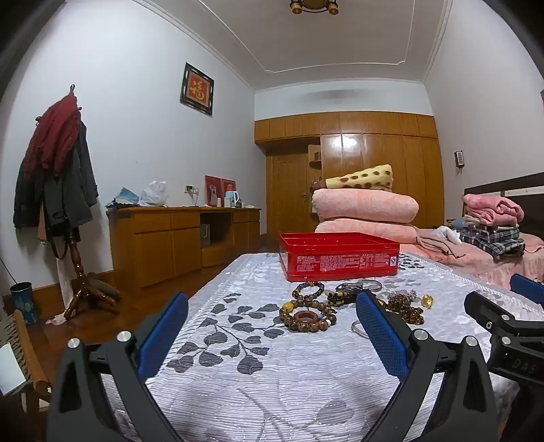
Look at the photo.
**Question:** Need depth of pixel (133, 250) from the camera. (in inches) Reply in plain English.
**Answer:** The distance between the lens and pixel (133, 250) is 50.7 inches.

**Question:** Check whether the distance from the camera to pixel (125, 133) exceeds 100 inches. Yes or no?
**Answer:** No

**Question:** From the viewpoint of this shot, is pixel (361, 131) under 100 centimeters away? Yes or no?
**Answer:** No

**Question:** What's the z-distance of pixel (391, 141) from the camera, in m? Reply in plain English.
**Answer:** From the viewpoint of this photo, pixel (391, 141) is 2.954 meters away.

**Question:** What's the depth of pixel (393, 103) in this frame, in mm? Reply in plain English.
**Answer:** The estimated depth of pixel (393, 103) from the camera is 2845 millimeters.

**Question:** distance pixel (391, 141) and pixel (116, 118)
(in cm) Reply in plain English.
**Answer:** As the crow flies, pixel (391, 141) to pixel (116, 118) is 391.3 centimeters.

